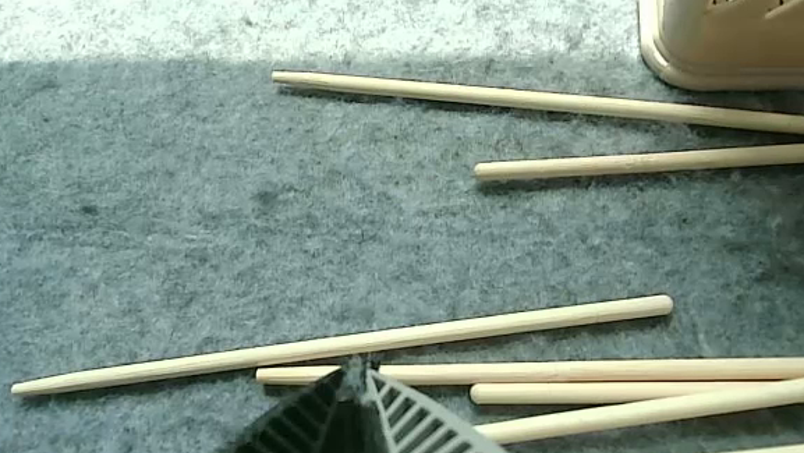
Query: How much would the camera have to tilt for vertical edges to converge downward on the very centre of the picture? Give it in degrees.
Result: 30
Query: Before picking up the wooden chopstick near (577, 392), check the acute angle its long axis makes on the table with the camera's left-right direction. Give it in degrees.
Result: 0
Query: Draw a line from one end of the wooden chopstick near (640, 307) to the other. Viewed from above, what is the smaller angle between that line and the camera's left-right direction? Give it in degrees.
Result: 6
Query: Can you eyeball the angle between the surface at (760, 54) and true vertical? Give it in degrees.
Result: 2
